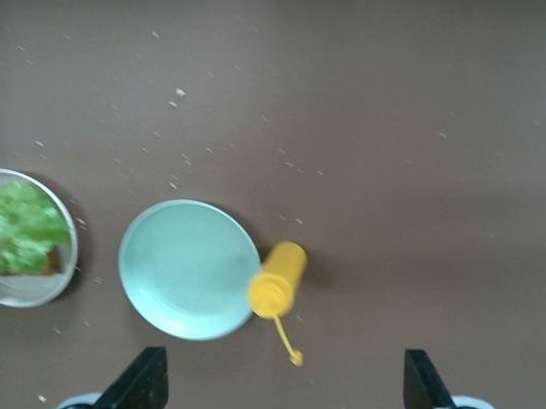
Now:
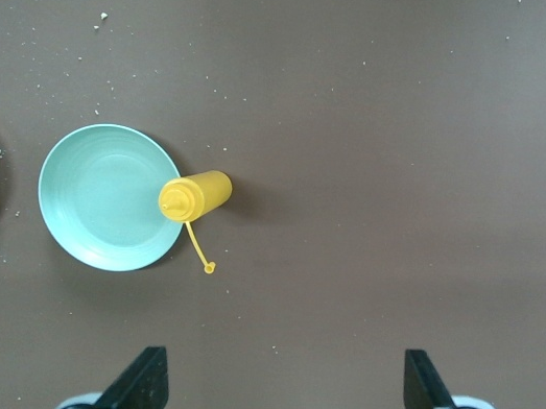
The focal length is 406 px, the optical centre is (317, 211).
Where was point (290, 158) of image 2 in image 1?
[365, 229]
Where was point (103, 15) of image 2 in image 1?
[180, 92]
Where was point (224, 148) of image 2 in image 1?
[298, 220]
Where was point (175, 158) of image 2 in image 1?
[250, 229]
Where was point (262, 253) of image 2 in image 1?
[335, 320]
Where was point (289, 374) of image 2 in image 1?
out of view
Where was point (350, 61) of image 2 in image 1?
[428, 132]
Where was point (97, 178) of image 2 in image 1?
[174, 249]
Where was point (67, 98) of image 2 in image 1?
[144, 172]
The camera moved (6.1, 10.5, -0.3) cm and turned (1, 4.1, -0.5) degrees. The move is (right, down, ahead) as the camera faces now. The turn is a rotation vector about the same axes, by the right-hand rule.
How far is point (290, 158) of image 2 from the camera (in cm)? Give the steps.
In image 1: (365, 229)
Lens distortion: small
With the camera's turn undone = (365, 229) rotated by (-1, -4.1, 0.5) degrees = (336, 236)
Shift in y = 236 - 158 = 78 px
Pixels from centre = 236 - 211 = 25 px
Depth = (focal length * move down - pixels from centre * move ahead) / shift = (406 * 10.5 - 25 * (-0.3)) / 78 = (4263 - (-7.5)) / 78 = 4270.5 / 78 = 54.8 cm
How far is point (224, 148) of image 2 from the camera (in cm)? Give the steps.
In image 1: (298, 220)
Lens distortion: small
With the camera's turn undone = (298, 220) rotated by (-1, -4.1, 0.5) degrees = (269, 227)
Shift in y = 227 - 148 = 79 px
Pixels from centre = 227 - 211 = 16 px
Depth = (focal length * move down - pixels from centre * move ahead) / shift = (406 * 10.5 - 16 * (-0.3)) / 79 = (4263 - (-4.8)) / 79 = 4267.8 / 79 = 54.0 cm
